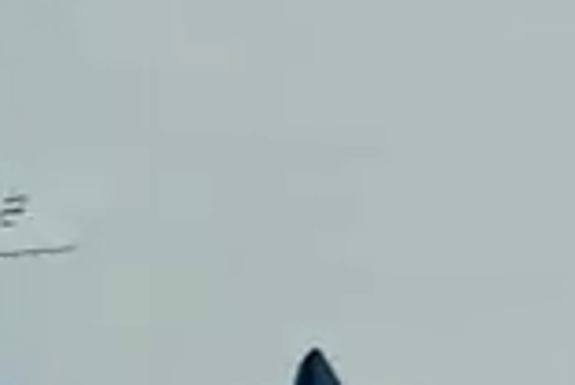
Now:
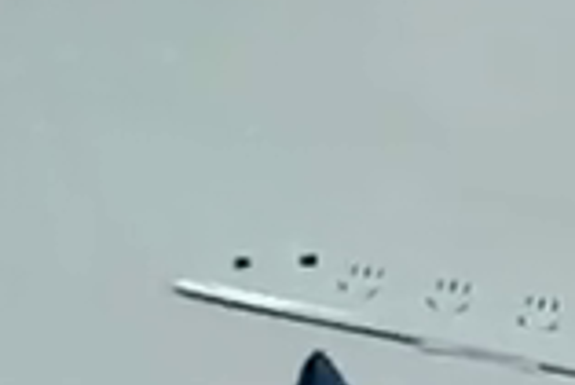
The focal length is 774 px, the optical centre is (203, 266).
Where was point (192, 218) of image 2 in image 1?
out of view
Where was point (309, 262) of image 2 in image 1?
out of view
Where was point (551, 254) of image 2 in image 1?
out of view
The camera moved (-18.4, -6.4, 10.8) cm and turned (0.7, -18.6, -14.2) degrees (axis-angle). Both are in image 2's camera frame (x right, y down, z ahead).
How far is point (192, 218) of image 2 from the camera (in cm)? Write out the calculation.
Same point in image 1: out of view, so can't triangulate
Estimated depth ≈ 43.5 cm
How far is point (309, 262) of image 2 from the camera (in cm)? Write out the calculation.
Same point in image 1: out of view, so can't triangulate
Estimated depth ≈ 38.2 cm
